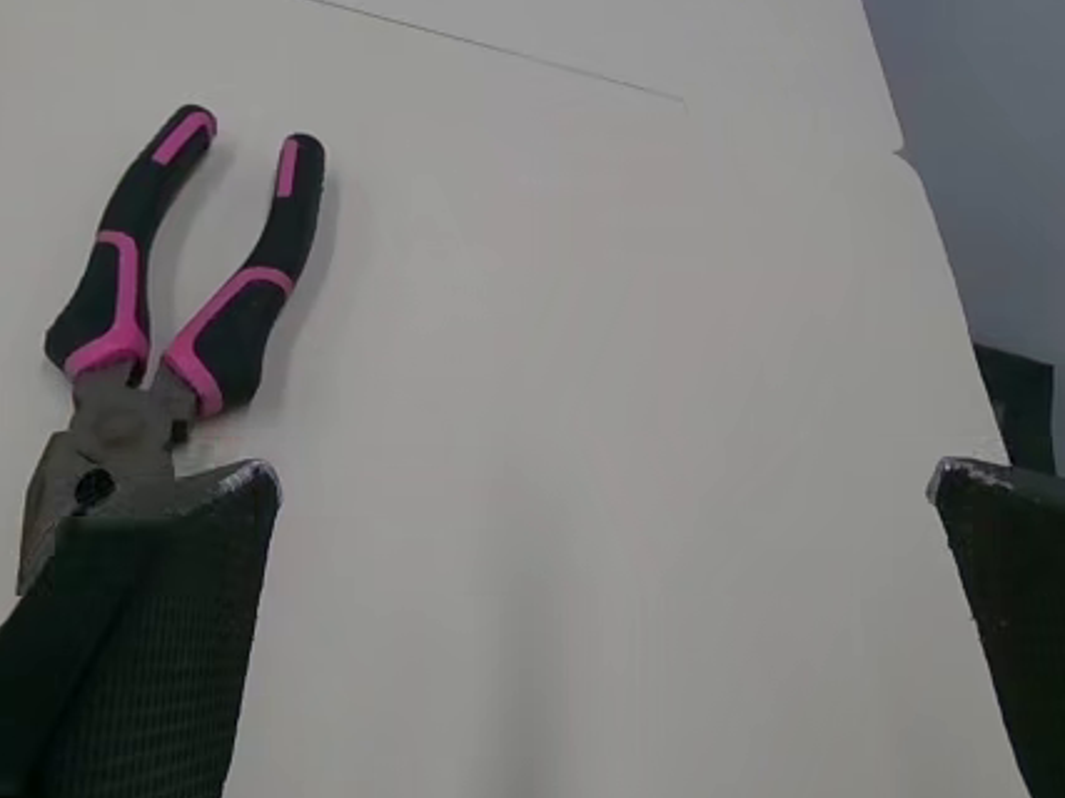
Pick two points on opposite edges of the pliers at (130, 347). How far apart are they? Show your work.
Actual span ≈ 4.8 cm
Opposite edges: (61, 315), (248, 403)
Span in the image = √((248 - 61)² + (403 - 315)²) = 207 px
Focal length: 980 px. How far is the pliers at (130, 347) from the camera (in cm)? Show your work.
Distance from the camera = focal length · actual span / span in the image = 980 · 4.8 / 207 = 22.7 cm
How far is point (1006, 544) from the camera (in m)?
0.088
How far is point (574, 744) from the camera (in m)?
0.211
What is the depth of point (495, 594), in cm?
22.6
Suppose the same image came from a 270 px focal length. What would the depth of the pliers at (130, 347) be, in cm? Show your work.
Distance from the camera = focal length · actual span / span in the image = 270 · 4.8 / 207 = 6.3 cm
